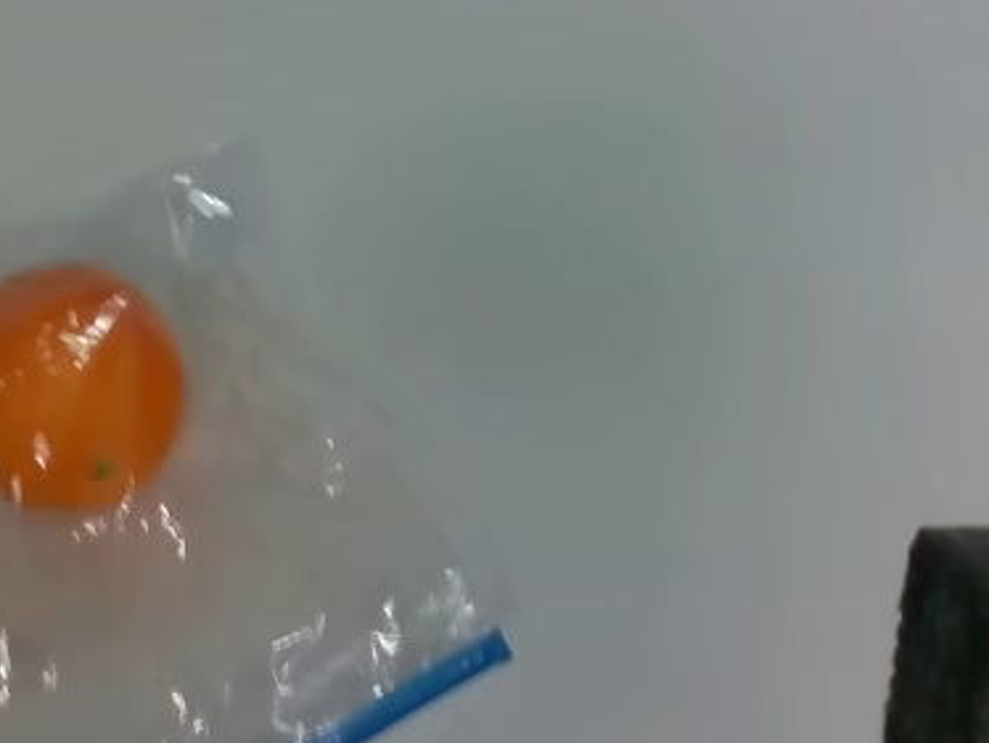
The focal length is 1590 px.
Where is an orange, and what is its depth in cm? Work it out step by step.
Position in the image: (62, 371)
Opposite edges: (62, 268), (62, 506)
Size in the image = 506 - 268 = 238 px
Physical size ≈ 7.3 cm
Depth = focal length · physical size / size in the image = 1590 · 7.3 / 238 = 48.8 cm
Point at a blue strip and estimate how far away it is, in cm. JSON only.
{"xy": [490, 651], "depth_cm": 45.1}
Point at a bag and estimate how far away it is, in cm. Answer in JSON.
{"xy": [149, 662], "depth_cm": 46.6}
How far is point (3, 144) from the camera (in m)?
0.61
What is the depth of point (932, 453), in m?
0.47
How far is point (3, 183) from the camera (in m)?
0.59
